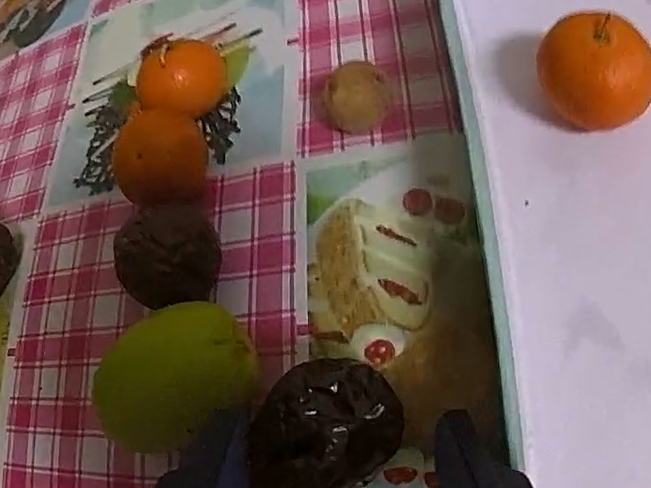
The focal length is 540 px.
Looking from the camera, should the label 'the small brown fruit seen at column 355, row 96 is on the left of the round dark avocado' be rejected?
yes
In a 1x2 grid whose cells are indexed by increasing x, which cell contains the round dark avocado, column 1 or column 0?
column 0
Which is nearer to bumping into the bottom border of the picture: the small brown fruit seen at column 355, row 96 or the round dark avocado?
the round dark avocado
